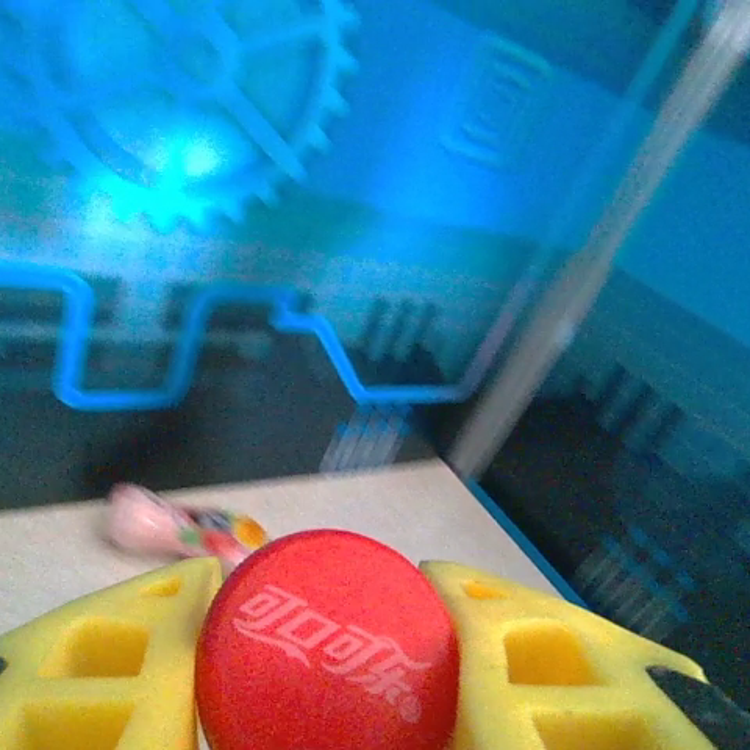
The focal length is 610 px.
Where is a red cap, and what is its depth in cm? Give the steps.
Location: (328, 647)
Endpoints: (200, 639), (455, 639)
Size in pixels = 455 - 200 = 255 px
True size ~ 2.9 cm
Distance from the camera = focal length * true size / size in pixels = 610 * 2.9 / 255 = 6.9 cm
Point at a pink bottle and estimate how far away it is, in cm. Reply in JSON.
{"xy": [147, 524], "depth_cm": 64.0}
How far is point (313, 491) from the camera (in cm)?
86.0
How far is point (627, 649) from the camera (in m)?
0.066
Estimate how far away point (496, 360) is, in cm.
93.5
